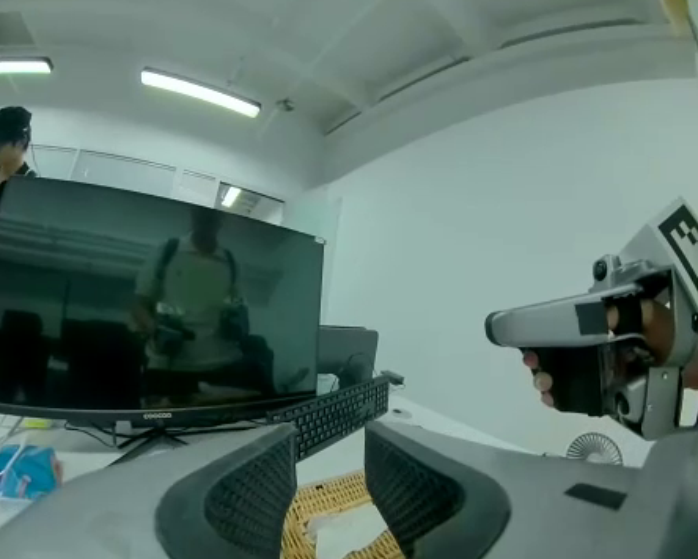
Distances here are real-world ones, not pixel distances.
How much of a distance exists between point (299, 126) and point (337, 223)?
6.226 feet

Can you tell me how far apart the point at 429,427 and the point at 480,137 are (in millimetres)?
1833

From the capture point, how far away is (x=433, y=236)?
5.407ft

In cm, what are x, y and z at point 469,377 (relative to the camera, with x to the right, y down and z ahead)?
(71.1, 55.6, 124.4)

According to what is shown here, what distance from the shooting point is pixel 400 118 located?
2.364 m

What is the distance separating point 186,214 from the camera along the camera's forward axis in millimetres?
344

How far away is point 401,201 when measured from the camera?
194.2 cm

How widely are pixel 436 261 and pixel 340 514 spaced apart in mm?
1574

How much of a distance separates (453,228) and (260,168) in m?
2.555

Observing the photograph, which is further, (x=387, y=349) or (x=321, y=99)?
(x=321, y=99)

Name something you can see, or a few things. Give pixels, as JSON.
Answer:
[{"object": "wicker tissue box", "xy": [329, 555]}]

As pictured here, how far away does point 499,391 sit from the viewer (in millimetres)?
1096

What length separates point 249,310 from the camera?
40.0 centimetres

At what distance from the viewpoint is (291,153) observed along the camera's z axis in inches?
125.37

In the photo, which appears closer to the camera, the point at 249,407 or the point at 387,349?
the point at 249,407

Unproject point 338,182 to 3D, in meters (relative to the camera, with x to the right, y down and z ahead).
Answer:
(-0.109, -1.150, 2.751)

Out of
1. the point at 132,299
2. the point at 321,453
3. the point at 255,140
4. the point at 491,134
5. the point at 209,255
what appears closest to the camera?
the point at 132,299

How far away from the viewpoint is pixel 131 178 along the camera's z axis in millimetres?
1908
